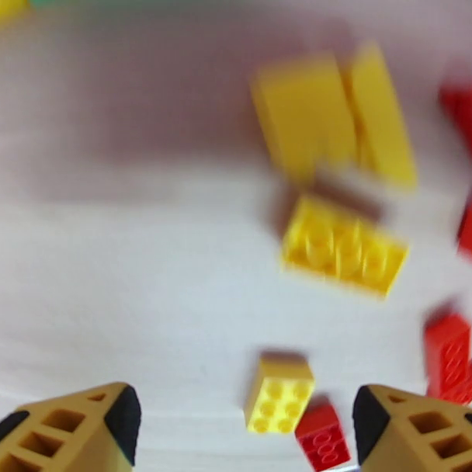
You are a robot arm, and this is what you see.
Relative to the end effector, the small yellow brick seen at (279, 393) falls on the right.
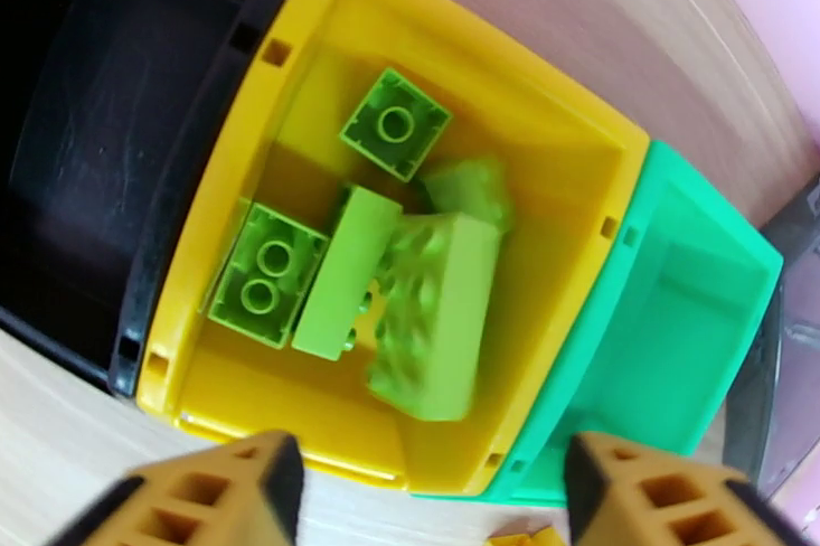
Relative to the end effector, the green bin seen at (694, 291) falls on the right.
